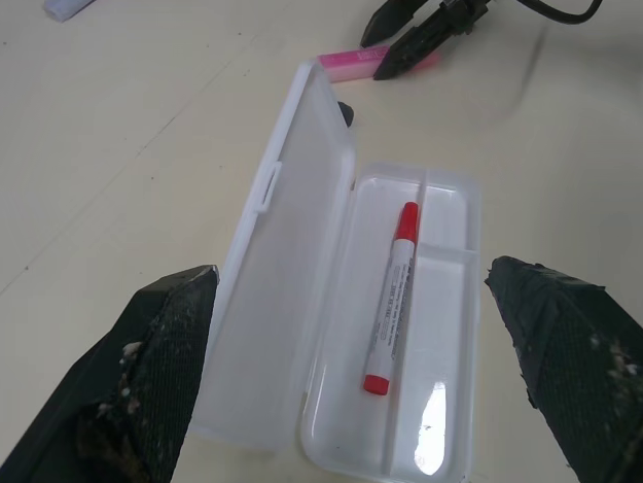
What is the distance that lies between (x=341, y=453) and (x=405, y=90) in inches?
10.85

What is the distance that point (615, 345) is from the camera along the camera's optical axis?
6.3 centimetres

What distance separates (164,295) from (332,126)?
0.644 feet

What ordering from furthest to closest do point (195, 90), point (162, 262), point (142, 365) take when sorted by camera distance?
1. point (195, 90)
2. point (162, 262)
3. point (142, 365)

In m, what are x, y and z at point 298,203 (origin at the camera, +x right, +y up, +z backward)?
(-0.012, 0.020, -0.217)

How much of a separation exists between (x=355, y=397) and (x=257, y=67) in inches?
11.55

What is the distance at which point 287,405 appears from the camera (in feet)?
0.709

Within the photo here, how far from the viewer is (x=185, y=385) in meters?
0.080

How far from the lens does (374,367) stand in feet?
0.742

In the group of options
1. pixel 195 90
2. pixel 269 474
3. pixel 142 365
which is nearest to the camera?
pixel 142 365

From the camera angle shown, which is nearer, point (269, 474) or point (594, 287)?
point (594, 287)

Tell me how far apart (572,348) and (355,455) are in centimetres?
16.8

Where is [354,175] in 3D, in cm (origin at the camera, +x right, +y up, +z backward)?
(2.3, 4.7, -28.9)

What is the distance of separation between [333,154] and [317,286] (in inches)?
3.32

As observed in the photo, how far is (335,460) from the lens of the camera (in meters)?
0.209

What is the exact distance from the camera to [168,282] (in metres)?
0.084

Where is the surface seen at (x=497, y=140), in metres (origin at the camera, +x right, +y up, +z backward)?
(0.133, 0.077, -0.305)

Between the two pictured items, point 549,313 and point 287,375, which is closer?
point 549,313

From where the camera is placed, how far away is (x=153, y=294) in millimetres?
77

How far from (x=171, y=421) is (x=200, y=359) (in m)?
0.018

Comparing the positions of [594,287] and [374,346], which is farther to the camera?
[374,346]

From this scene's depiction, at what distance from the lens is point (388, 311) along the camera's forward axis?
24.2 centimetres

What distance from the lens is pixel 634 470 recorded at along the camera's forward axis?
0.197 ft
